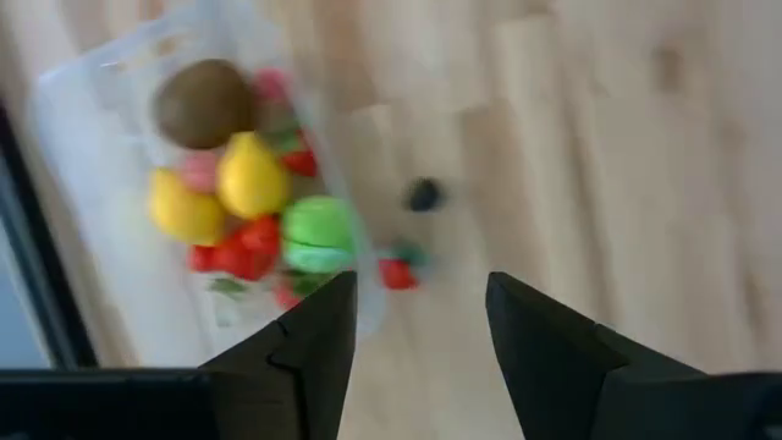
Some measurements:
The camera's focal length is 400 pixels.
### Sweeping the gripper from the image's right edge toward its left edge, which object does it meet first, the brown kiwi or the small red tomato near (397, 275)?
The small red tomato.

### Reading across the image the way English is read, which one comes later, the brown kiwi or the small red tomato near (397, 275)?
The small red tomato.

